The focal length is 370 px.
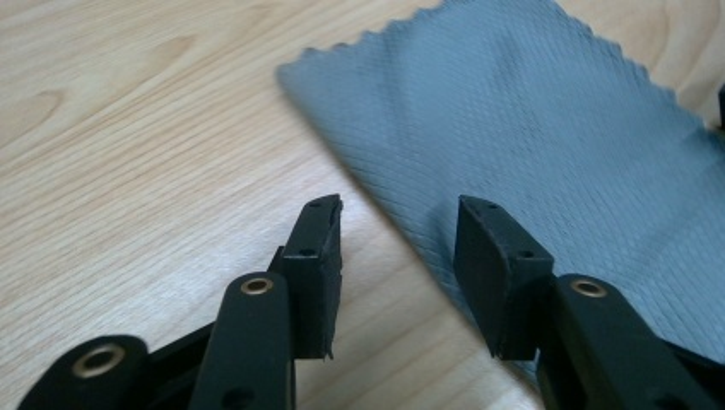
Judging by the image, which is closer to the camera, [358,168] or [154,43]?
[358,168]

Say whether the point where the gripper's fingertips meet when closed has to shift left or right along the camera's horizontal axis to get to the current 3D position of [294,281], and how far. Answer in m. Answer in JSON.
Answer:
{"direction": "left", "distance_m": 0.023}

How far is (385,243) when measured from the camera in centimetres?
11.4

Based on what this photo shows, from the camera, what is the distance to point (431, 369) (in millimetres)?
100

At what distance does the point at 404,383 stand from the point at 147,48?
15.1cm

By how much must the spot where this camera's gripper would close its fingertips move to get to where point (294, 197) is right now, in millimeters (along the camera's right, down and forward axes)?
(-31, -10, 6)

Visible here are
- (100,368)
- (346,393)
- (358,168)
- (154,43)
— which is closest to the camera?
(100,368)

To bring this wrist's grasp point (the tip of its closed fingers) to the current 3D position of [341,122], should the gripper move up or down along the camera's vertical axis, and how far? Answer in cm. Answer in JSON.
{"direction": "up", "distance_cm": 3.7}

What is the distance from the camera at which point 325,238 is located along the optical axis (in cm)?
7.7

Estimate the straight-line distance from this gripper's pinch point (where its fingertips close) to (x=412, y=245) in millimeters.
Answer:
7

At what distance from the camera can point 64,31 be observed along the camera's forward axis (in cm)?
14.6

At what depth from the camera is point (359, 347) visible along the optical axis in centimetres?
10.1

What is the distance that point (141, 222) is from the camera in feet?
0.372

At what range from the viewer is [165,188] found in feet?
0.389

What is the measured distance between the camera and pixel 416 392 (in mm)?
97

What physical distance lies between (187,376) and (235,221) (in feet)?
0.193

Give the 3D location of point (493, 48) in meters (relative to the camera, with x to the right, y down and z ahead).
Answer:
(0.054, -0.065, 0.152)

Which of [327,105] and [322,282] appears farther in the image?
[327,105]

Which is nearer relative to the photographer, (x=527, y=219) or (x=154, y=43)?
(x=527, y=219)

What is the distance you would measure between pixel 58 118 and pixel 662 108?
0.722ft

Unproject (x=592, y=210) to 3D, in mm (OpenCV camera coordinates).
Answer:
(76, 2, 121)

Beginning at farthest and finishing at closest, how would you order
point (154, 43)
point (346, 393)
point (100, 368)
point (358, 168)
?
point (154, 43) > point (358, 168) > point (346, 393) > point (100, 368)

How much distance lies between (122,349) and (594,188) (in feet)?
0.449

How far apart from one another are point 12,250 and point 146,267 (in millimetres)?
40

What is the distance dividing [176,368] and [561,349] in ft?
0.220

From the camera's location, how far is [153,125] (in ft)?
0.422

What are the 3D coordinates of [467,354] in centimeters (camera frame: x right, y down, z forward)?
(2.9, 4.1, 10.2)
